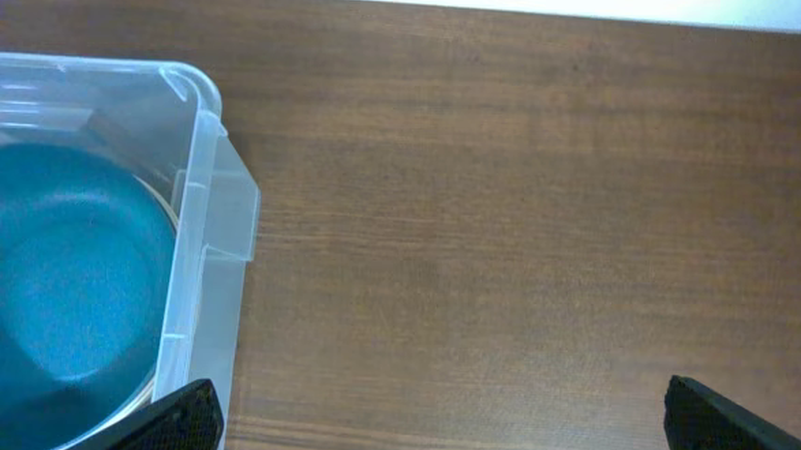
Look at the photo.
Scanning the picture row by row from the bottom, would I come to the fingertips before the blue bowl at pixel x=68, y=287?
Yes.
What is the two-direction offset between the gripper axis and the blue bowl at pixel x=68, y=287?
10.8 inches to the left and 3.8 inches down.
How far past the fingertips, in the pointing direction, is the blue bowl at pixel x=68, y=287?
Roughly 8.4 inches.
